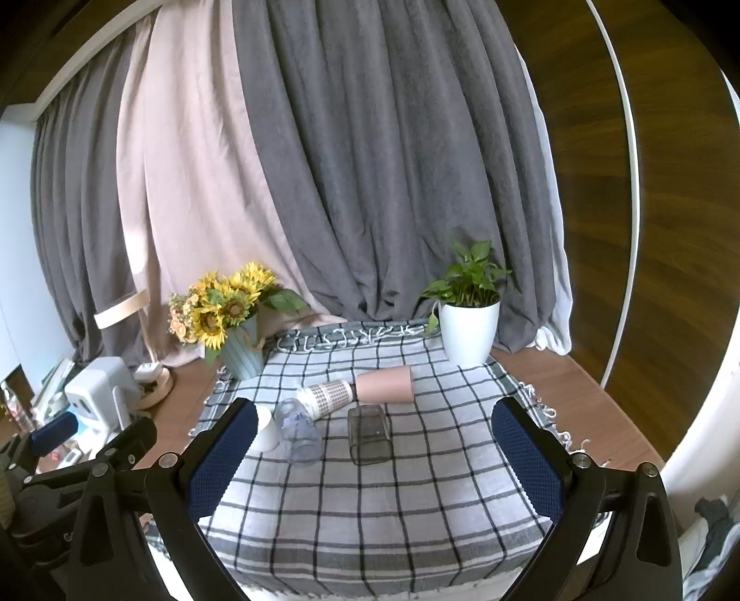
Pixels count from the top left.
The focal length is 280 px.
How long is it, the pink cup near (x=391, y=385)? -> Roughly 4.2 in
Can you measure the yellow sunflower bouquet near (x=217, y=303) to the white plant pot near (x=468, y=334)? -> Roughly 20.9 in
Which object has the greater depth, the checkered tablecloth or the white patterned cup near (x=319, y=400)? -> The white patterned cup
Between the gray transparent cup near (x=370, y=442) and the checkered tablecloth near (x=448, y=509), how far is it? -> Roughly 7.2 in
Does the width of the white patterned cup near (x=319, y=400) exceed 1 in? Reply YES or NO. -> YES
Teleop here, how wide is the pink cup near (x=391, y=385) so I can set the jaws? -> Roughly 2.7 in
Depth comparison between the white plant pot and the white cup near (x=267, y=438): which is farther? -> The white plant pot
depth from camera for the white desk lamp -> Roughly 24.6 in
